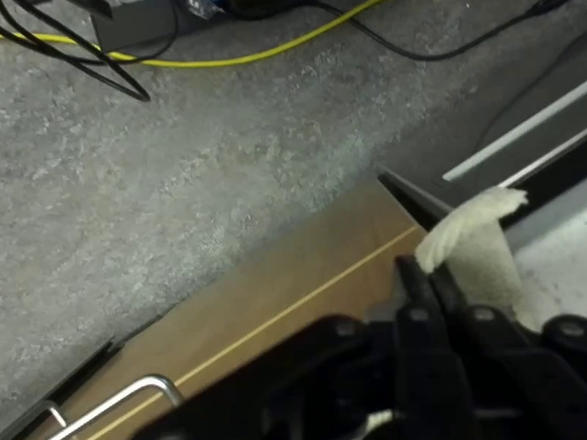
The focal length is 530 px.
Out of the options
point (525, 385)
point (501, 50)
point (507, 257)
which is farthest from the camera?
point (501, 50)

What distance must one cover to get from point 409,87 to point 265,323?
782 mm

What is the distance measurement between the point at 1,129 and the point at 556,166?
1200 mm

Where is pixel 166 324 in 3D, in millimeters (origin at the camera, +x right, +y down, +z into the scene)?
(-205, 169, 867)

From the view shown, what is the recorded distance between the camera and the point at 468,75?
1035 millimetres

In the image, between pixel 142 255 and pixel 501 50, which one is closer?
pixel 501 50

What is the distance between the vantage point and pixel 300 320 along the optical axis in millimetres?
374

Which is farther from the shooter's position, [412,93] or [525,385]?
[412,93]

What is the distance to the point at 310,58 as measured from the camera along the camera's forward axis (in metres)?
1.060

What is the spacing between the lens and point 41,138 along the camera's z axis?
115.1 centimetres

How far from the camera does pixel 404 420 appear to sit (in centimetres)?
8.4

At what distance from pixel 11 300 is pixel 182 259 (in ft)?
1.332

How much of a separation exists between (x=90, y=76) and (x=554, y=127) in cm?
103.9

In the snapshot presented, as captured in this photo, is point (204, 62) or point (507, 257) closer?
point (507, 257)

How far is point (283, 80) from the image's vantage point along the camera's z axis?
107.3 centimetres

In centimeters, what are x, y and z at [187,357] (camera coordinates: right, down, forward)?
(-9.1, 11.9, 46.6)

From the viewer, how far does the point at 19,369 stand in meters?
1.242

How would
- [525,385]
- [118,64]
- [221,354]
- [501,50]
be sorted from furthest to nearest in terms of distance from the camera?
[118,64]
[501,50]
[221,354]
[525,385]

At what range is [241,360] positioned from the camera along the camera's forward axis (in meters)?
0.383

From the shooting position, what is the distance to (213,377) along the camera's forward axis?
1.271 ft

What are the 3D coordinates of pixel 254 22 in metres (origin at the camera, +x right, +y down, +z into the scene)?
(-0.077, -0.393, 1.060)

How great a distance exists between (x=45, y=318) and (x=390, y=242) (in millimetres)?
1067

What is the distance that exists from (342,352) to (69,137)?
115.5cm
